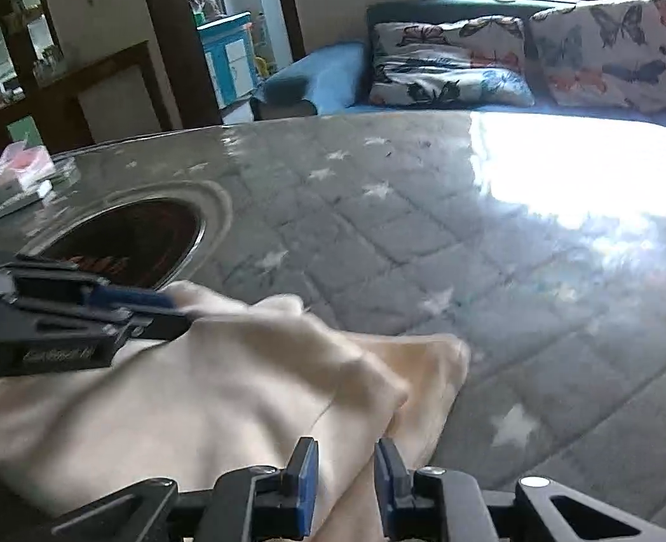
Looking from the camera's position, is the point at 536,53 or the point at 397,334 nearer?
the point at 397,334

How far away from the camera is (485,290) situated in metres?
0.281

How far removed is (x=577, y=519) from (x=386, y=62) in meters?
1.923

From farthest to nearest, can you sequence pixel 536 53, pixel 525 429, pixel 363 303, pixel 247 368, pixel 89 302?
pixel 536 53 → pixel 363 303 → pixel 89 302 → pixel 247 368 → pixel 525 429

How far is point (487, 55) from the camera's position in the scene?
166.0 centimetres

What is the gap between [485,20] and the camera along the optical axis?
64.70 inches

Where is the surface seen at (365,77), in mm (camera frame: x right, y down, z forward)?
(125, -798, 1826)

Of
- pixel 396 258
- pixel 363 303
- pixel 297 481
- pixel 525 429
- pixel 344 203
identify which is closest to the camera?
pixel 297 481

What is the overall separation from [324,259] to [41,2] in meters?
3.349

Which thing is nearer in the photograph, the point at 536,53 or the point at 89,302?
the point at 89,302

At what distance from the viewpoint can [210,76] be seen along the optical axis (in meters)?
2.814

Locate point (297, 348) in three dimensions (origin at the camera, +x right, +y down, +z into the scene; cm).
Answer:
(-1.8, 3.8, 22.9)

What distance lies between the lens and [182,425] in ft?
0.677

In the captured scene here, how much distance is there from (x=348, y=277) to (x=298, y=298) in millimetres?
37

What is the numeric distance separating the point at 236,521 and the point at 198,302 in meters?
0.228

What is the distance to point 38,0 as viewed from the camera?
252.1 centimetres

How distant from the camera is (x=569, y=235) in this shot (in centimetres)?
31.4

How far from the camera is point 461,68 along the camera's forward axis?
164.3 centimetres

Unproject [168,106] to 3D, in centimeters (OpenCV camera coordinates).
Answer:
(-98.9, -101.7, 262.9)

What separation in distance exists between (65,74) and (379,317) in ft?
10.320

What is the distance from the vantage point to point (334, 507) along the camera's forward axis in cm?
16.1

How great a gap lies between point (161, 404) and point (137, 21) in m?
2.798

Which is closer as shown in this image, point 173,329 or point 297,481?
point 297,481
